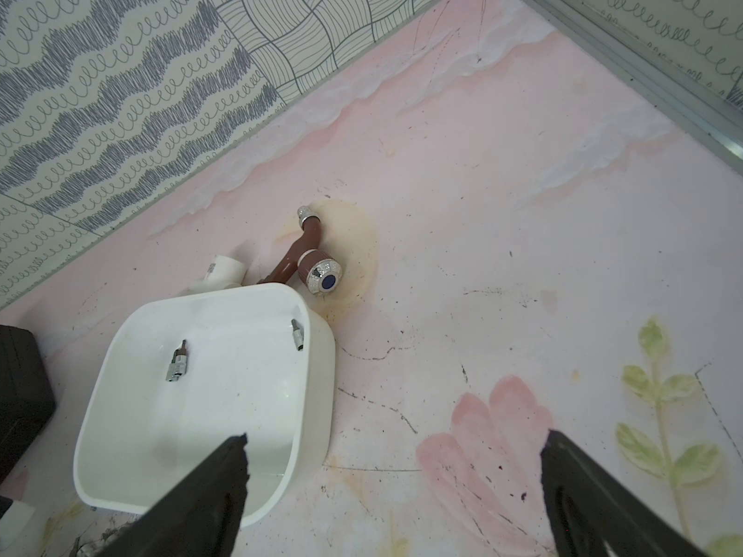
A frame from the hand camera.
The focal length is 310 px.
**Question:** Where would you grab the white storage box at (x=199, y=415), its right or left side, to pull it out toward the nearest side edge of the image?
**Answer:** Left

**Question:** Does the right half of the photo contain less or more of the white storage box at (x=199, y=415) than the left half?
**Answer:** Less

